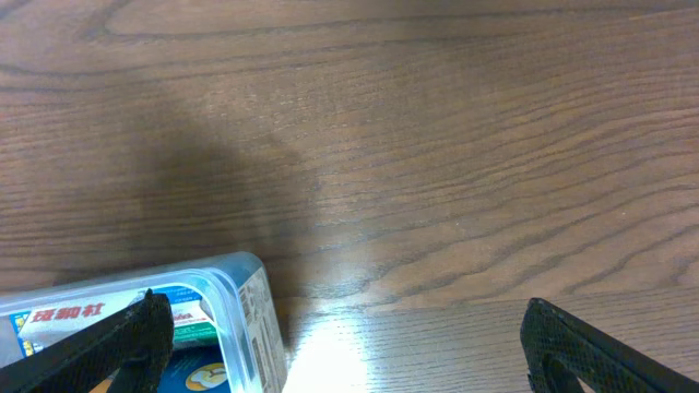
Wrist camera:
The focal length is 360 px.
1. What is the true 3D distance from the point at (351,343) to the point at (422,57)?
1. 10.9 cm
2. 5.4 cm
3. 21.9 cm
3
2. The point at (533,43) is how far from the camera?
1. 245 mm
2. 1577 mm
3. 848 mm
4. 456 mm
1
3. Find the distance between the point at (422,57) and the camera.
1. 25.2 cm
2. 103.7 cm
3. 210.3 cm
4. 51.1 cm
1
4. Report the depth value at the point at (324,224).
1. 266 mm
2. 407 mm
1
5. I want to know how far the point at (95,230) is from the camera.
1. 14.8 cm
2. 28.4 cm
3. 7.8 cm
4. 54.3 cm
2
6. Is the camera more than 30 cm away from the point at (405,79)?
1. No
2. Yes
1
